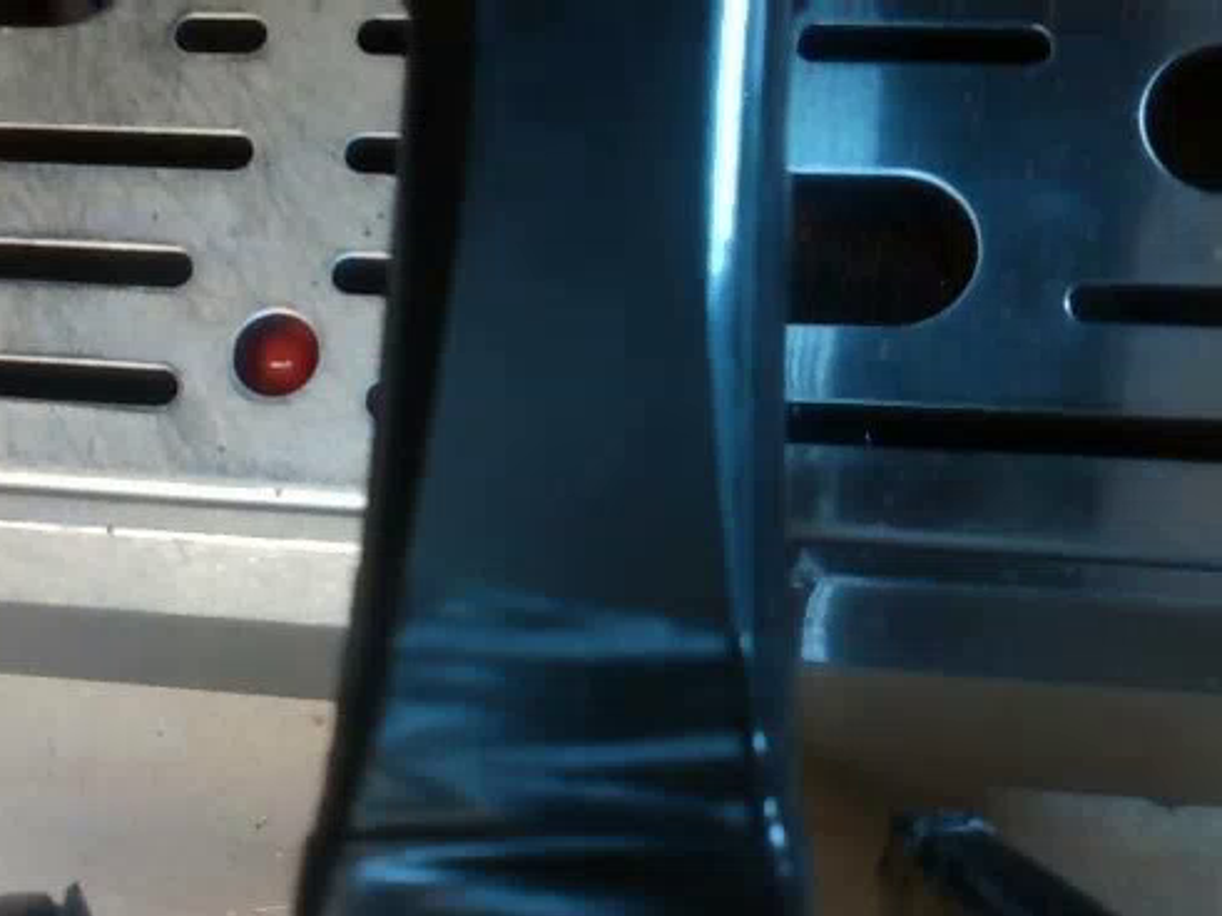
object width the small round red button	0.011 metres
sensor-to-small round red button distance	0.190 metres
